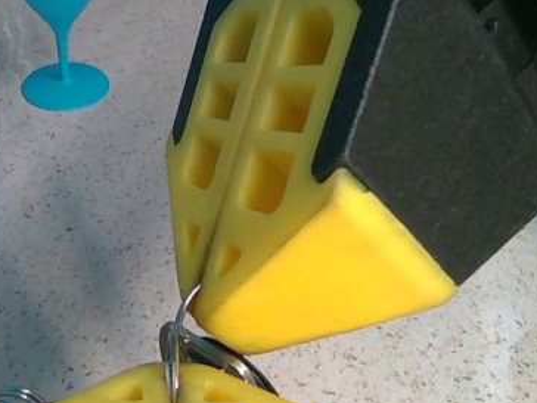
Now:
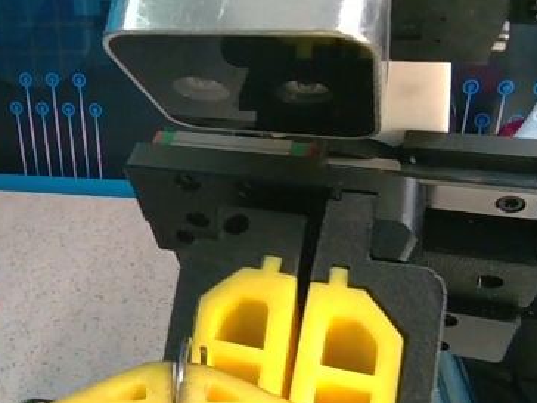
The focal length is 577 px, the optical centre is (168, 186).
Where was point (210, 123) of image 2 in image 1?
moved
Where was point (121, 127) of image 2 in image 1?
out of view
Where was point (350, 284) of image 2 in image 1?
moved
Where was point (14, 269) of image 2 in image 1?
[145, 57]
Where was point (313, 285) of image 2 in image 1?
moved
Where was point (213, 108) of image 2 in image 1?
moved
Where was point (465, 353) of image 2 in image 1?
moved
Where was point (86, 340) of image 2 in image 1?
hidden
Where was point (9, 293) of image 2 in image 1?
[138, 80]
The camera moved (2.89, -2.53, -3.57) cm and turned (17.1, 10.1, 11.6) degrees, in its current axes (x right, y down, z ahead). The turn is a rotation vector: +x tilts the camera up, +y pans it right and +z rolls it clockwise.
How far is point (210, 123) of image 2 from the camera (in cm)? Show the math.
Match in image 1: it moved, so can't triangulate
Depth ≈ 10.9 cm
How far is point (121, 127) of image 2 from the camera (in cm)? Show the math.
Match in image 1: out of view, so can't triangulate
Depth ≈ 73.9 cm
